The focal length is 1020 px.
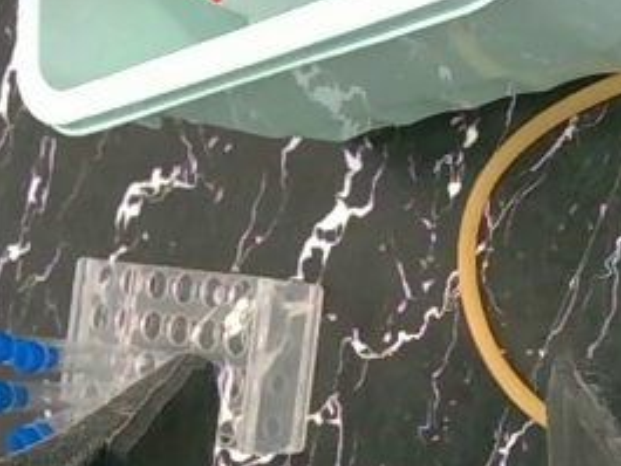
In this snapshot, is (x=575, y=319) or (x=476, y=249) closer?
(x=575, y=319)

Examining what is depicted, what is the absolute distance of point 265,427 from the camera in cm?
45.7

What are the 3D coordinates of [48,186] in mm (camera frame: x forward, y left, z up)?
(612, 150, 27)

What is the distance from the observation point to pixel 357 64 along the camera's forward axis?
0.324m

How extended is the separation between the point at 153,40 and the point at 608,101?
0.178 m

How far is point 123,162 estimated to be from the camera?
56.9cm

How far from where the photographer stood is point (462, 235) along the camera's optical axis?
0.408 metres

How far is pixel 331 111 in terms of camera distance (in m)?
0.387

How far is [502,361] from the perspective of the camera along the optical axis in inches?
15.33

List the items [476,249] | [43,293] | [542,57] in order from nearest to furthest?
[542,57] < [476,249] < [43,293]

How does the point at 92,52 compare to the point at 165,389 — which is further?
the point at 92,52

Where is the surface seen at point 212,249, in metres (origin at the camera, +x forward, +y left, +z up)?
(0.513, 0.047, -0.008)

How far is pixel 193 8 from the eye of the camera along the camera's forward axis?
16.73 inches

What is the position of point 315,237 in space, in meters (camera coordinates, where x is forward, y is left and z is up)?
(0.467, -0.003, -0.002)

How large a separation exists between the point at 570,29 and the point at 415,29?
0.072m

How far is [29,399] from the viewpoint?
1.570 ft

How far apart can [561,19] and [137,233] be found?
0.987ft

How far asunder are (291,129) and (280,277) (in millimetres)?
88

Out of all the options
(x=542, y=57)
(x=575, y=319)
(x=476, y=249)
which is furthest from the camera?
(x=476, y=249)

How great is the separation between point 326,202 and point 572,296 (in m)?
0.133

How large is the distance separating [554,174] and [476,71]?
0.062 meters

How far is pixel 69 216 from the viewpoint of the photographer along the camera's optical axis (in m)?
0.594
